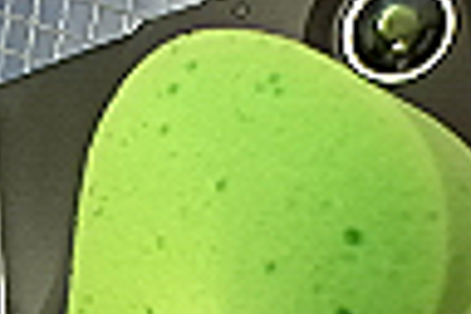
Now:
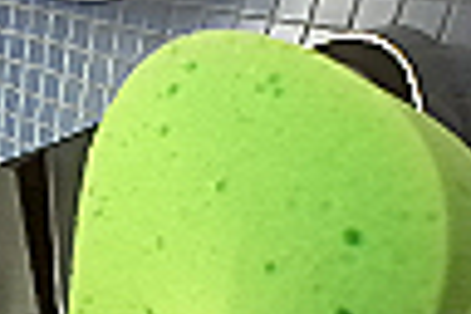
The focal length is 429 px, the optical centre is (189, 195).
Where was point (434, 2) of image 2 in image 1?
out of view
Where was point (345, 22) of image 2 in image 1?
out of view
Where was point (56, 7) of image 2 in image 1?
out of view
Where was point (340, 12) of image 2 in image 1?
out of view
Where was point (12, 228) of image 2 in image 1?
out of view
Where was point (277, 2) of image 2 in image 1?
out of view
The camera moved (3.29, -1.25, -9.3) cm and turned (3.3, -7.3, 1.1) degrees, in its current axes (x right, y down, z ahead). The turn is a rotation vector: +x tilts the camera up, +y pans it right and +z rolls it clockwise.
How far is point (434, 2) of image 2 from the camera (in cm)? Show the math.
Match in image 1: out of view, so can't triangulate
Estimated depth ≈ 50.8 cm
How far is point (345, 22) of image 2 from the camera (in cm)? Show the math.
Match in image 1: out of view, so can't triangulate
Estimated depth ≈ 56.5 cm
